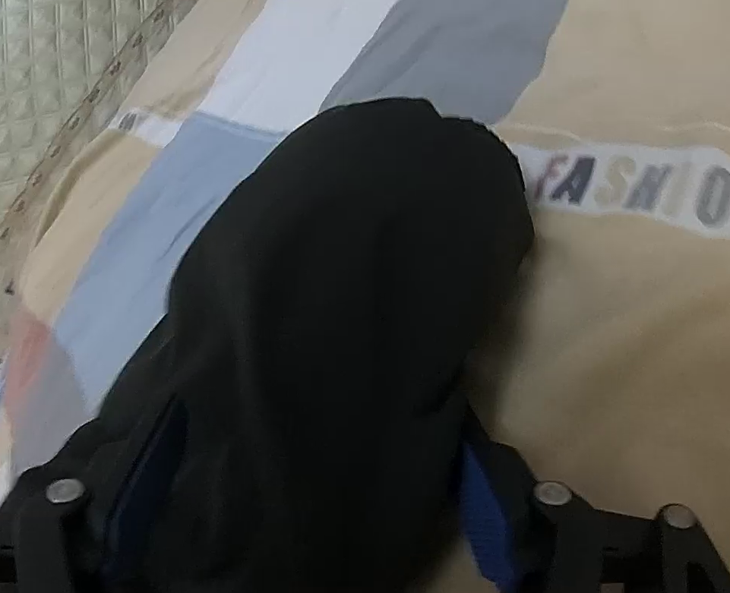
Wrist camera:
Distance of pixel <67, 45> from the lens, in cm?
The camera is 55.4 centimetres from pixel <67, 45>.

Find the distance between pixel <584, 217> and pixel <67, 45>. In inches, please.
Roughly 30.7 inches in a straight line.

